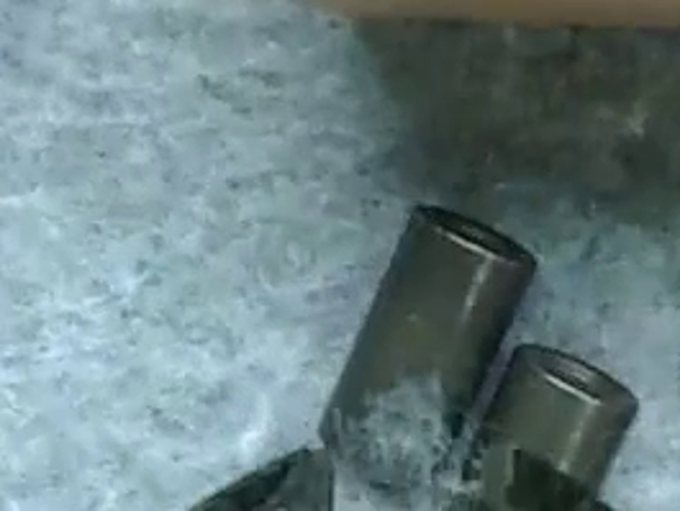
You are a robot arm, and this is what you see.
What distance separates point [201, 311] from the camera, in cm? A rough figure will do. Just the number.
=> 17
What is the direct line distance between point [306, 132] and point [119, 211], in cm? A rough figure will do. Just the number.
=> 3
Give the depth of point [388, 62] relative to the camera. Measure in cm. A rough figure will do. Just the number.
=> 16
